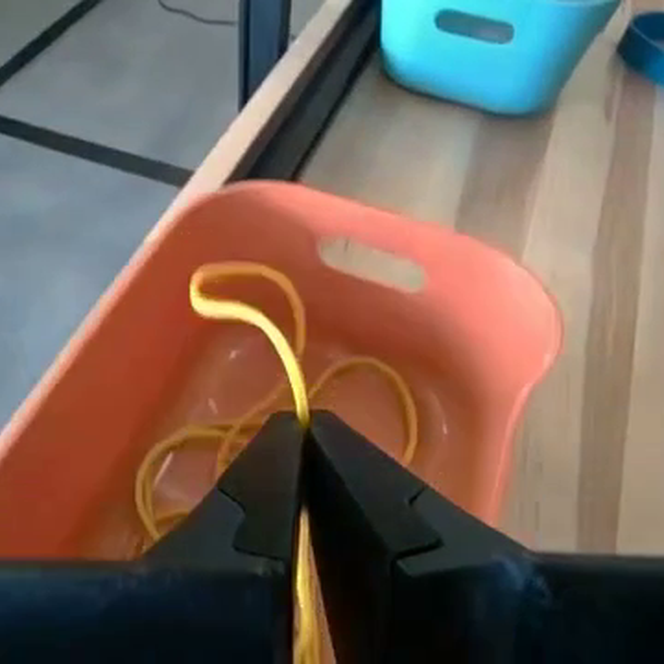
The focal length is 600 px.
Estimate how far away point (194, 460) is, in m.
0.181
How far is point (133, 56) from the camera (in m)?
1.892
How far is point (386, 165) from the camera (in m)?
0.267
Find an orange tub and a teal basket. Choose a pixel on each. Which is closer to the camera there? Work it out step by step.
Orange tub: pixel (159, 369), depth ≈ 17.9 cm
Teal basket: pixel (487, 54), depth ≈ 25.9 cm
Compare the depths: 17.9 < 25.9
Closer: orange tub
